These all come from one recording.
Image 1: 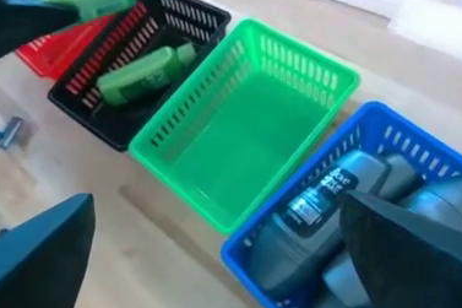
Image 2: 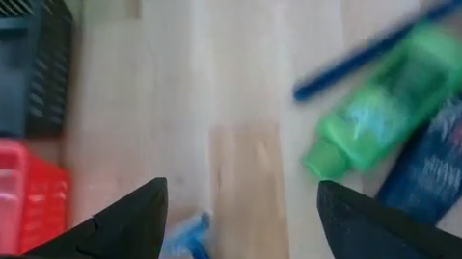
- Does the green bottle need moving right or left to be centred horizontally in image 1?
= right
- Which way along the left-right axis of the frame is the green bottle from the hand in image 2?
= right
